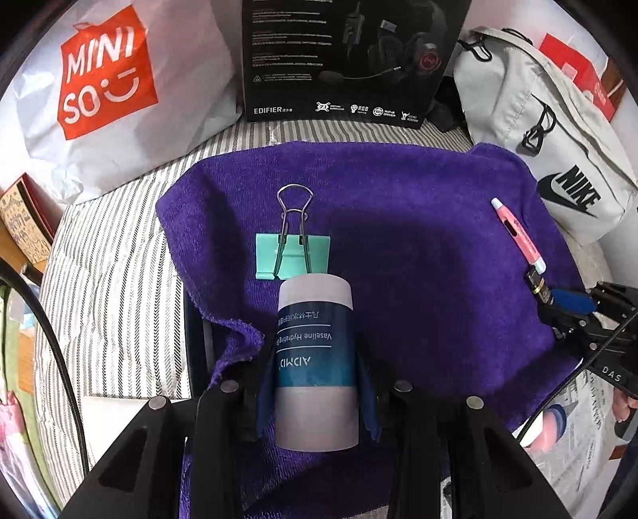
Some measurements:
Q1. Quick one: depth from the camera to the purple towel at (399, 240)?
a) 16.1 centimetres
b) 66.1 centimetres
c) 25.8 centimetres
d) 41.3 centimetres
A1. a) 16.1 centimetres

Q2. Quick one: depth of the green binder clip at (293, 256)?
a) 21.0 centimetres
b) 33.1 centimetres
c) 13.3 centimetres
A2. c) 13.3 centimetres

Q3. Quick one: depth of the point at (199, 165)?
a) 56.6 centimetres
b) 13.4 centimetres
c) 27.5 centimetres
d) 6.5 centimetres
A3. b) 13.4 centimetres

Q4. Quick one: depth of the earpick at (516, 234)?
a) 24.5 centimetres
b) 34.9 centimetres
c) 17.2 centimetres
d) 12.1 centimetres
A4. c) 17.2 centimetres

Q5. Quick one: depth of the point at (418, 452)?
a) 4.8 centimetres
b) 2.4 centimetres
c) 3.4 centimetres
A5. a) 4.8 centimetres

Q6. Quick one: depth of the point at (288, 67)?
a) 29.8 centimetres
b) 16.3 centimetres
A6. b) 16.3 centimetres

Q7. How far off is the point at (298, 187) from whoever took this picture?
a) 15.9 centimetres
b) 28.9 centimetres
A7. a) 15.9 centimetres

